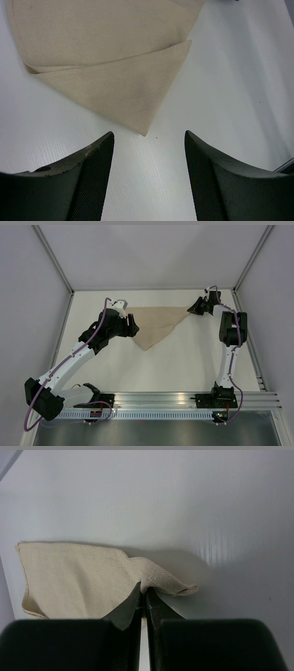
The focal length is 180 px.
The Euclidean distance from the gripper fingertips to the two-layered napkin at column 115, row 59 is 25.5 centimetres.
